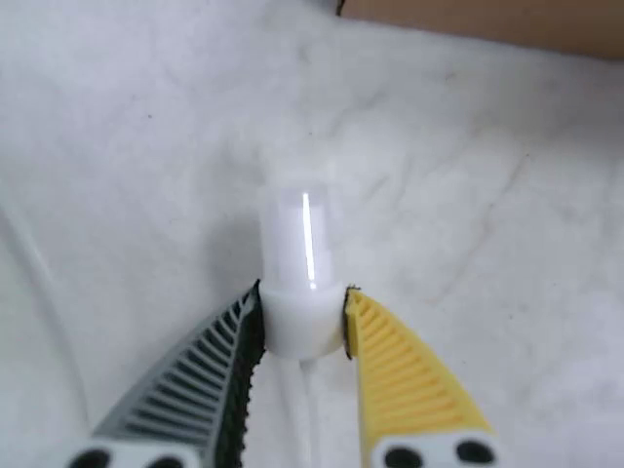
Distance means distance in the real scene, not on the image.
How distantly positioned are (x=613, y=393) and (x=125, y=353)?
0.161 m

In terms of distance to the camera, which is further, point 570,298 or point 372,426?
point 570,298

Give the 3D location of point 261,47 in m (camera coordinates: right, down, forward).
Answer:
(-0.015, -0.057, 0.133)

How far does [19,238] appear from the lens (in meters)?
0.124

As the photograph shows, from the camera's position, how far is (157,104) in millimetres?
129

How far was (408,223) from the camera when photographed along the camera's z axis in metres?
0.140

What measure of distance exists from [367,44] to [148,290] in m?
0.100

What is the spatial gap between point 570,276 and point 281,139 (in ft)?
0.347

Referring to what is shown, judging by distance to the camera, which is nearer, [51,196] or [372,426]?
[372,426]

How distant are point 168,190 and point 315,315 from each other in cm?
5.7

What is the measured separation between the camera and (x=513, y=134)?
0.144 meters

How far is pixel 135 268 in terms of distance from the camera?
0.424 feet

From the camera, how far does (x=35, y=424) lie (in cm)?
12.6

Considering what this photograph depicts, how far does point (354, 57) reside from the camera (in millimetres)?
137

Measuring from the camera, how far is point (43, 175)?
0.411 feet

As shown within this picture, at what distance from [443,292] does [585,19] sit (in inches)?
3.40

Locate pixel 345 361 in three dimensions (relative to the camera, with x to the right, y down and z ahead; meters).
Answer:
(0.010, 0.040, 0.139)

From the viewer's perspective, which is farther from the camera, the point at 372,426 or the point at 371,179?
the point at 371,179

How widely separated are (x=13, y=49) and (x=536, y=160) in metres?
0.162

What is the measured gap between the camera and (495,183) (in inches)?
5.65

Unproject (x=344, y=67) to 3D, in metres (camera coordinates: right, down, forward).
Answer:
(0.010, -0.052, 0.136)
